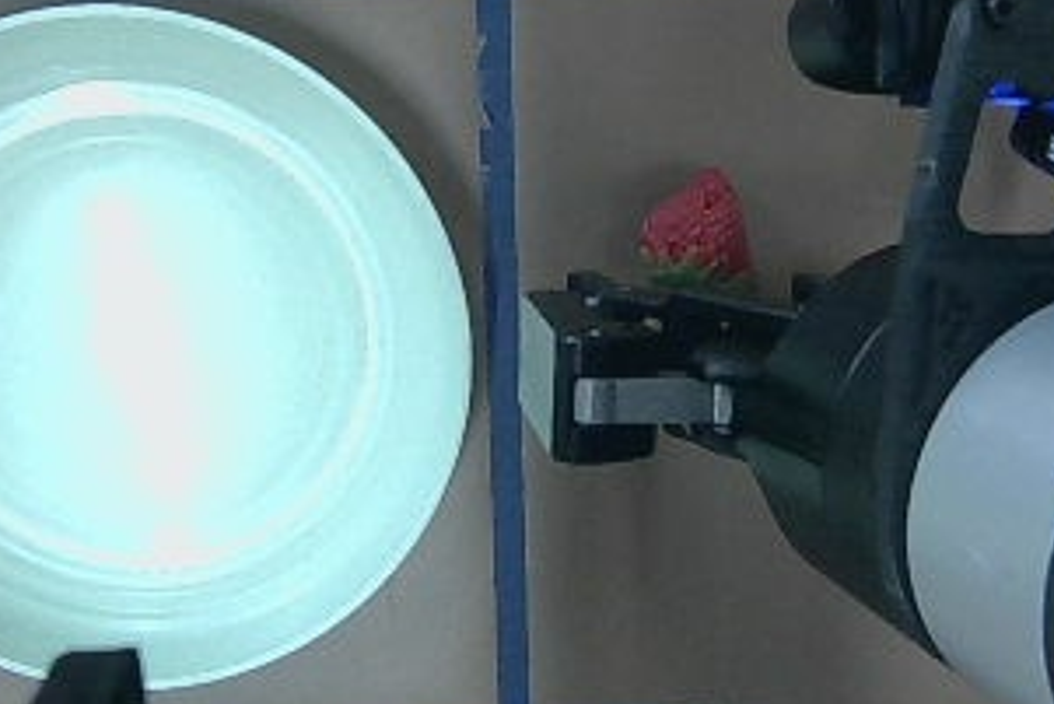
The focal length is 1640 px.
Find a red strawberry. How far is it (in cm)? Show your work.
Location: (695, 232)
Endpoints: (638, 241), (744, 221)
Apparent span = sqrt((744 - 638)**2 + (241 - 221)**2) = 108 px
Actual span ~ 3.1 cm
Distance = focal length * actual span / apparent span = 1640 * 3.1 / 108 = 47.1 cm
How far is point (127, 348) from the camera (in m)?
0.476
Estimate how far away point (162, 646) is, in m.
0.488
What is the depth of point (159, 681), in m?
0.487
